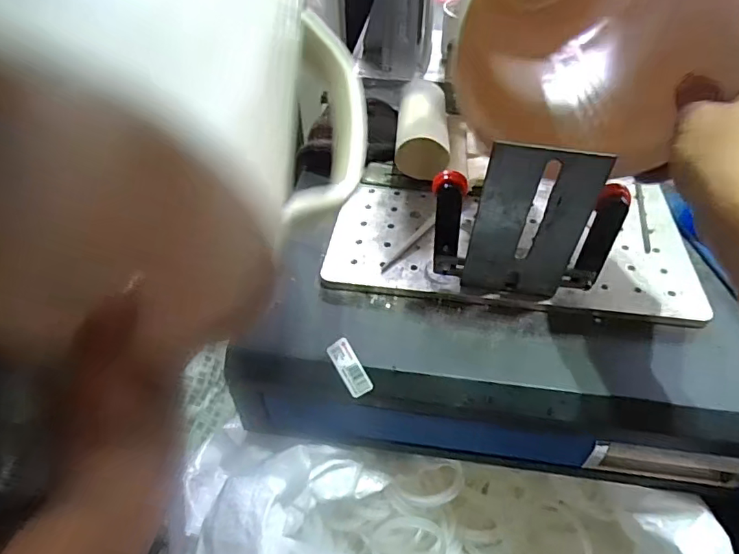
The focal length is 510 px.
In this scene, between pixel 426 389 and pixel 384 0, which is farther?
pixel 384 0

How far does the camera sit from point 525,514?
47.4 cm

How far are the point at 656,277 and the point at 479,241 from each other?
0.158 m

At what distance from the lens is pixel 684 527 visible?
1.216 ft

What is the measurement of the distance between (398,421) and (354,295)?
0.102 meters

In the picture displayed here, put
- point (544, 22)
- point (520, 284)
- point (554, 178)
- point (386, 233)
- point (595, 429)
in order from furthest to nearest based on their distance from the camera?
point (544, 22) > point (386, 233) > point (520, 284) > point (595, 429) > point (554, 178)

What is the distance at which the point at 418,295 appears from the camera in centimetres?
40.3

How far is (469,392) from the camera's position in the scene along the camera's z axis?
351 millimetres

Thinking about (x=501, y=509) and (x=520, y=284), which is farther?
(x=501, y=509)

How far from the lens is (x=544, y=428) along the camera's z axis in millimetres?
358

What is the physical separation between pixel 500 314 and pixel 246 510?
226 millimetres

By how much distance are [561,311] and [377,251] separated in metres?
0.154

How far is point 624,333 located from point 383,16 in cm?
47.1

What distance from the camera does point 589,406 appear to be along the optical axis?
1.121 ft

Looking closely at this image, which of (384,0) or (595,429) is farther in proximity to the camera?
(384,0)

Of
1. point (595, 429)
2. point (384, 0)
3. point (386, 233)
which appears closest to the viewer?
point (595, 429)

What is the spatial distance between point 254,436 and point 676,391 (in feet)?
1.045

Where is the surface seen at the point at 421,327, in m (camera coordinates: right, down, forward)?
(0.039, 0.038, 0.382)

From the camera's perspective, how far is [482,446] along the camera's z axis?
389mm

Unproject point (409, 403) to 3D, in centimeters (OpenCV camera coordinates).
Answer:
(2.9, 9.1, 36.4)

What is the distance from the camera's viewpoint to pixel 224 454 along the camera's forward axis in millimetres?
417

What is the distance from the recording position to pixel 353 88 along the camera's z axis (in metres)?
0.328

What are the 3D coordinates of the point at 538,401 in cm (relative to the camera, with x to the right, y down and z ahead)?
(11.5, 8.5, 34.5)
